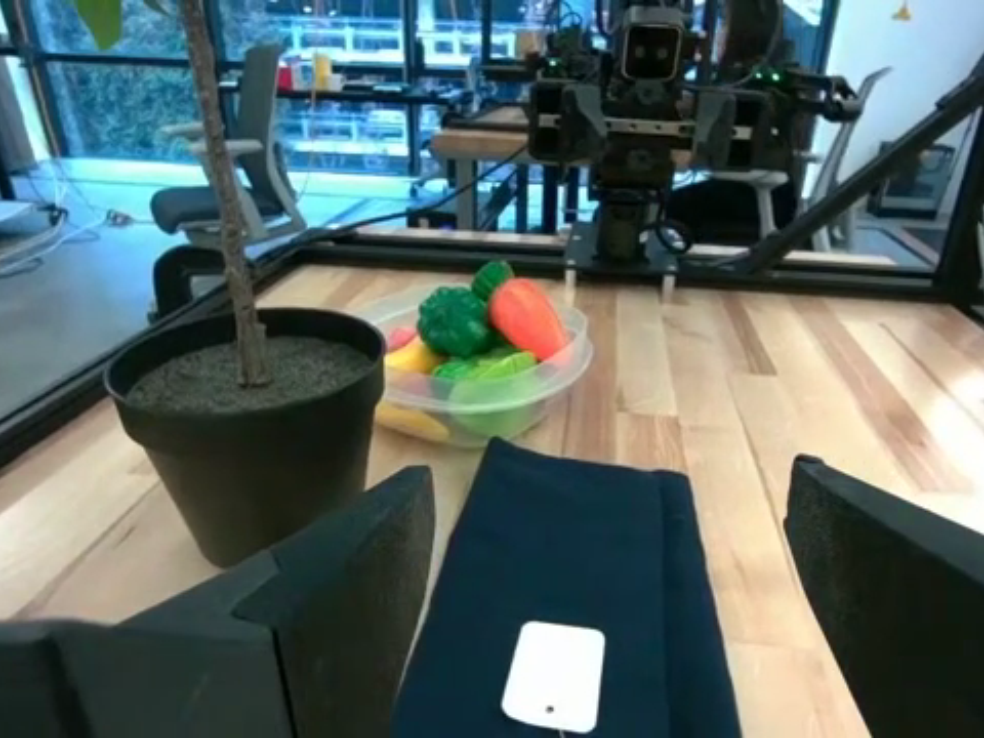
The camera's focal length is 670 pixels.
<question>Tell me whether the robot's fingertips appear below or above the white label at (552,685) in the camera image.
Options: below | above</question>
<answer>above</answer>
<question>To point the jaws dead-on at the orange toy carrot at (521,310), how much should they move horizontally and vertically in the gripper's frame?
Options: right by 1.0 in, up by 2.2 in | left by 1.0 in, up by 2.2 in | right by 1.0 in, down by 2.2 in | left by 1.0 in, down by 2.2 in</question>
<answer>left by 1.0 in, down by 2.2 in</answer>
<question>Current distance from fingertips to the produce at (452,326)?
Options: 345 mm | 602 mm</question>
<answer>345 mm</answer>
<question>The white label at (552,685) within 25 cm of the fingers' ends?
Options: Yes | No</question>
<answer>Yes</answer>
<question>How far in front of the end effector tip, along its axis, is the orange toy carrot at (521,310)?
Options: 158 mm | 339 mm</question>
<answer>339 mm</answer>
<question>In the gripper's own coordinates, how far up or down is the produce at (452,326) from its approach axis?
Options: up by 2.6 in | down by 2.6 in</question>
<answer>down by 2.6 in</answer>
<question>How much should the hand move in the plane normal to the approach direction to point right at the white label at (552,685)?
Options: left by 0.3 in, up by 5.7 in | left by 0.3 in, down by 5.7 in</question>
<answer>left by 0.3 in, down by 5.7 in</answer>
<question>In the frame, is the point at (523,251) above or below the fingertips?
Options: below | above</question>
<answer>above</answer>
